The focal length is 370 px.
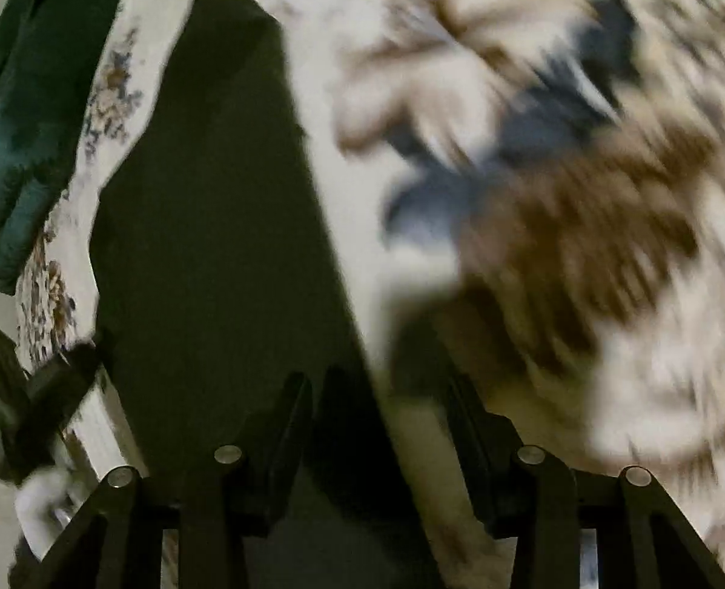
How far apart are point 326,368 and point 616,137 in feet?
0.490

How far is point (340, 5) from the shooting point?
6.44 inches

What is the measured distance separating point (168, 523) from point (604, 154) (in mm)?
168

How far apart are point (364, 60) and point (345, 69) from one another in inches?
0.44

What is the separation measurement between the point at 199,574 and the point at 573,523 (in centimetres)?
6.5

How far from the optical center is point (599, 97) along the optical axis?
4.09 inches

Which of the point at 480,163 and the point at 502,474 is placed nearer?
the point at 502,474

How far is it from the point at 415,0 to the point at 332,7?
0.053 metres

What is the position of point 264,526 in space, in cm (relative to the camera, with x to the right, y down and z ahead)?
(-2.1, 4.9, 6.6)

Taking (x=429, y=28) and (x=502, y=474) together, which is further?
(x=429, y=28)

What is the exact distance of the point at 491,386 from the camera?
5.01 inches

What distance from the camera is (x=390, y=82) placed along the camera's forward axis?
0.489 feet

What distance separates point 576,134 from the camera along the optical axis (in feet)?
0.362

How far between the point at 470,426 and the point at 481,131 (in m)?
0.107

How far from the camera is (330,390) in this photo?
15.9 centimetres

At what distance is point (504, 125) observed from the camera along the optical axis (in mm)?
125

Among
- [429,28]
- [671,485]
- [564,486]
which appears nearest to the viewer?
[564,486]

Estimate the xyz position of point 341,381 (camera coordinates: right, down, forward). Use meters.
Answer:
(-0.009, 0.037, 0.157)

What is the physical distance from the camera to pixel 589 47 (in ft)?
0.336

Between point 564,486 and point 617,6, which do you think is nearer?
point 564,486

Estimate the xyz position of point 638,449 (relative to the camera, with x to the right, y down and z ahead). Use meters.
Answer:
(0.096, 0.056, 0.097)

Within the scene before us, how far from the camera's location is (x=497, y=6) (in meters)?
0.121

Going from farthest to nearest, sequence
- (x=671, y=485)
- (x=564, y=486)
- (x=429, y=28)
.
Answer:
(x=429, y=28)
(x=671, y=485)
(x=564, y=486)
